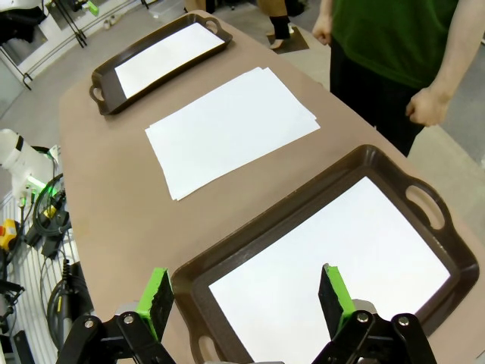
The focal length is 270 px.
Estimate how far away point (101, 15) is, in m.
3.264
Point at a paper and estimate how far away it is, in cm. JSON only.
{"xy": [359, 234], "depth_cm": 36.6}
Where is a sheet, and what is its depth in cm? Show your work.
Position in the image: (251, 115)
Edges: (160, 163), (293, 95)
Apparent span = √((293 − 160)² + (163 − 95)²) = 149 px
Actual span ≈ 29.8 cm
Distance = focal length × actual span / apparent span = 270 × 29.8 / 149 = 54.0 cm
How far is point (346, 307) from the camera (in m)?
0.095
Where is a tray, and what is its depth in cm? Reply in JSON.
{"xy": [192, 278], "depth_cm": 38.3}
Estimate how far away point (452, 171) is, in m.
1.205
